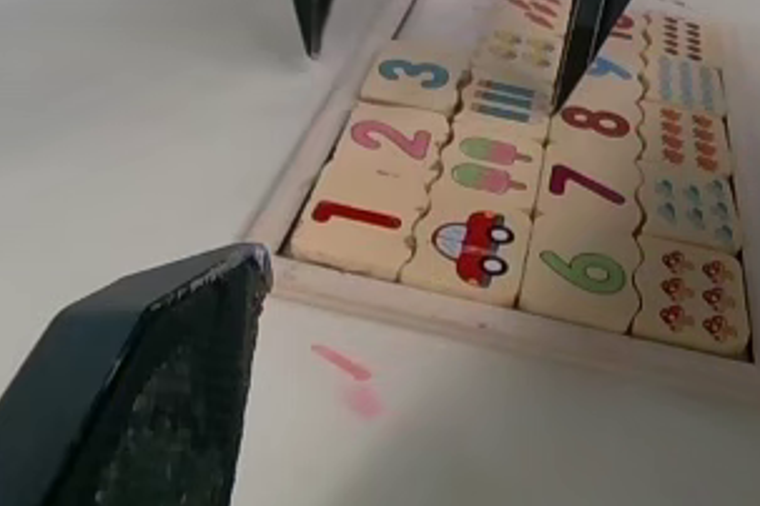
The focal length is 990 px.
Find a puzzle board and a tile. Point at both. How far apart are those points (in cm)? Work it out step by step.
Puzzle board: pixel (593, 234), depth ≈ 25.5 cm
Tile: pixel (693, 289), depth ≈ 24.5 cm
Gap in the image plane ≈ 2.7 cm
Depth gap = 25.5 − 24.5 = 1.0 cm
Total distance = √(gap in the image plane² + depth gap²) = √(2.7² + 1.0²) = 2.9 cm
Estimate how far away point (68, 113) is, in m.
0.26
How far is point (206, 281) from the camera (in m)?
0.09
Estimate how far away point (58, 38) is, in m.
0.28
